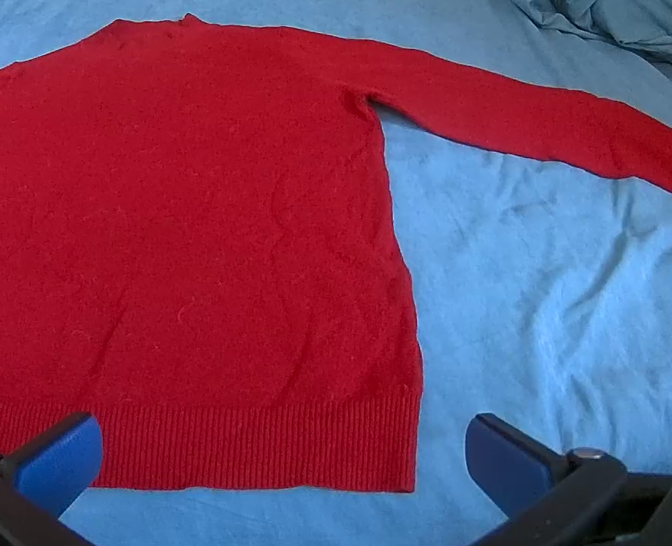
Point (x=395, y=214) is at a depth of 42.8 cm.
Point (x=423, y=543) is at a depth of 26.2 cm.
Point (x=214, y=332) is at a depth of 33.9 cm.
Point (x=253, y=24) is at a depth of 66.0 cm.
